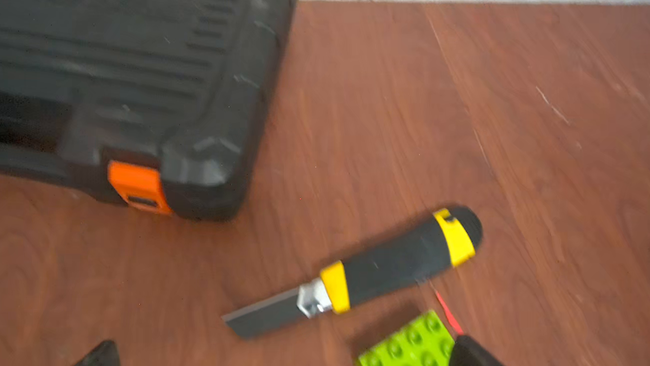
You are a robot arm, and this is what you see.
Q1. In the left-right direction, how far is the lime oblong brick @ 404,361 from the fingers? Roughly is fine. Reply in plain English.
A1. Close to 76mm right.

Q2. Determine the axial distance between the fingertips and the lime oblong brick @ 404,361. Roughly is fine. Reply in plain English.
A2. 77mm ahead.

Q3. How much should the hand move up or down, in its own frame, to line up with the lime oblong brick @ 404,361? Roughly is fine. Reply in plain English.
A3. 123mm down in the wrist view.

